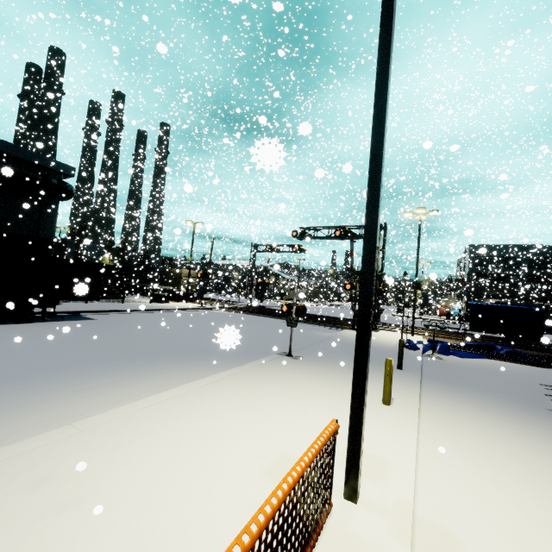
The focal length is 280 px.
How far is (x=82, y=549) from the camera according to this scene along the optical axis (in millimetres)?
2684

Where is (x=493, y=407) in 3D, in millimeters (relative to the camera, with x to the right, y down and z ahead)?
(6349, 3835, 8047)

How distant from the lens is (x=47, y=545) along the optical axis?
8.86ft

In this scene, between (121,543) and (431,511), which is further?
(431,511)

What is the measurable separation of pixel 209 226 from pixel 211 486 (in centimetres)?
530

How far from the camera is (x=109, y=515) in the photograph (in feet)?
10.1

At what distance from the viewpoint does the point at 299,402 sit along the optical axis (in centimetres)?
675

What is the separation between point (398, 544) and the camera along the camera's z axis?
3.06 m

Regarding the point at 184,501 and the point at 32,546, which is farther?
the point at 184,501

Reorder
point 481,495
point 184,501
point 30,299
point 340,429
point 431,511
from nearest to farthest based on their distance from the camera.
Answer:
point 184,501 → point 431,511 → point 481,495 → point 340,429 → point 30,299

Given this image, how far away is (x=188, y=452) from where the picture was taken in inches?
172

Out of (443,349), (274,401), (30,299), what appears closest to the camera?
(274,401)

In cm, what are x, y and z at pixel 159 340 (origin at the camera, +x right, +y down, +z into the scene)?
(-565, 310, 1334)

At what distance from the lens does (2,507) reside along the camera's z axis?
3.08m

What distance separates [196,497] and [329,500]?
1670mm

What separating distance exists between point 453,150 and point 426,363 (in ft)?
32.9

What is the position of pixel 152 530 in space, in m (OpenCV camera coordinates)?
(-1.33, 2.74, 2.97)

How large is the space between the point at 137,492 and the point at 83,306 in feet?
72.6

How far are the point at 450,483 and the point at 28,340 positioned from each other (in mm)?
14500

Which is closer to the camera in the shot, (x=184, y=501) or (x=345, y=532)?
(x=345, y=532)

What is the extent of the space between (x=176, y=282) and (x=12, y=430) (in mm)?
31603

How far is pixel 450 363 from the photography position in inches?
533

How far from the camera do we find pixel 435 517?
3.69m
